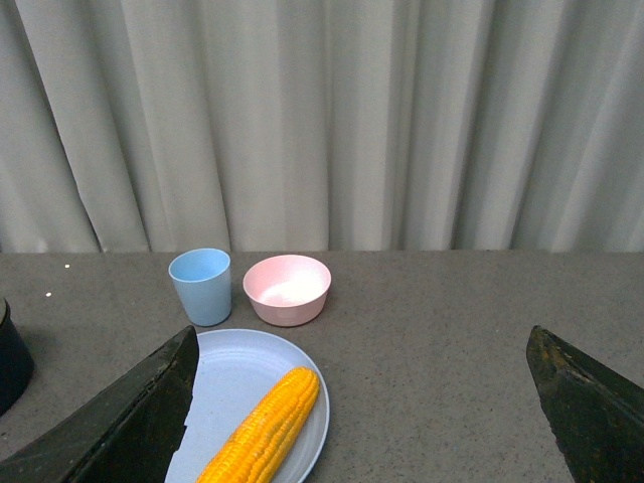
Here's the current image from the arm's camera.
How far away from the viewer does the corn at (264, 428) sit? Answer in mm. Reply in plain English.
Somewhere near 348 mm.
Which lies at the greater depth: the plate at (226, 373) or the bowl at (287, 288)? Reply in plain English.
The bowl is further.
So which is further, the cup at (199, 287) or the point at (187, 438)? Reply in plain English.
The cup at (199, 287), I'd say.
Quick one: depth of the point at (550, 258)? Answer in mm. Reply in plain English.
I'd say 680 mm.
